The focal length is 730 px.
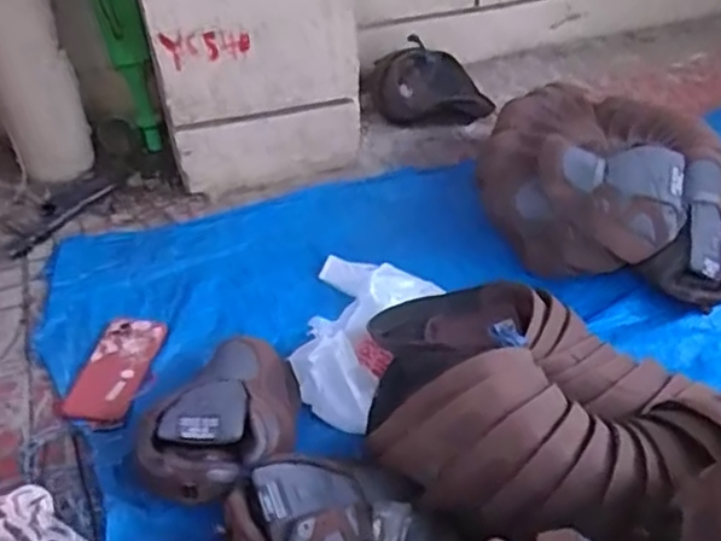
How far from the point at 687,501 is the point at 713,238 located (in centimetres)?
61.1

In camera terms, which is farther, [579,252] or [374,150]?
[374,150]

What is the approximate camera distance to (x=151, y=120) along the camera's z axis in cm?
133.9

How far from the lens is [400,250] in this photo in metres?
1.097

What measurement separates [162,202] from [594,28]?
1.018m

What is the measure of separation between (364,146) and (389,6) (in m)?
0.291

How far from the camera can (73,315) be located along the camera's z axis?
1.064 meters

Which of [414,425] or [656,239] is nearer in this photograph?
[414,425]

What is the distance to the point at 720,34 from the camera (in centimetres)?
160.0

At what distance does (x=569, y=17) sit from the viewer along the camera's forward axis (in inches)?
61.66

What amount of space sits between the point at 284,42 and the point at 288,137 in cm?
17.2

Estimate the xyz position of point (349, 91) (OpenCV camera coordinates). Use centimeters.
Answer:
(-1.8, -29.7, 121.4)

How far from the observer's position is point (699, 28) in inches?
64.03

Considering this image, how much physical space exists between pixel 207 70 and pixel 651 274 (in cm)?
72.5

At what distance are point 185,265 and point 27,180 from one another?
14.72 inches

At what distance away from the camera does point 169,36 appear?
1.067 meters

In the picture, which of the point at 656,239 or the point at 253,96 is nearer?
the point at 656,239

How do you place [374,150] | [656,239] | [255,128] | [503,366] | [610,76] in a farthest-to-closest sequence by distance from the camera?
[610,76] > [374,150] > [255,128] > [656,239] > [503,366]

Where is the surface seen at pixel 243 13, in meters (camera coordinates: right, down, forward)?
(-0.180, -0.395, 1.141)

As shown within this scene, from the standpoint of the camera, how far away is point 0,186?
130.4cm

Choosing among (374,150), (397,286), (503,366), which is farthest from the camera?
(374,150)

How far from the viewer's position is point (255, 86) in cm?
114.8

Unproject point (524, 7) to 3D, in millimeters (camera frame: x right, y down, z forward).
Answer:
(343, -548, 1510)
